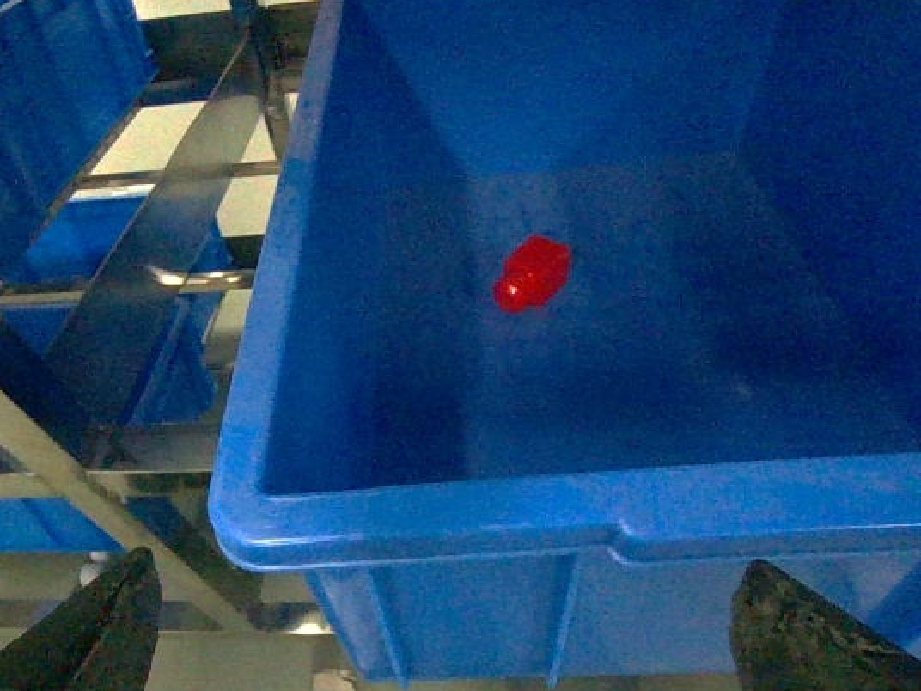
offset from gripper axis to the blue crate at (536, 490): Right by 3.5 cm and down by 4.7 cm
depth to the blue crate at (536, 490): 19.7 cm
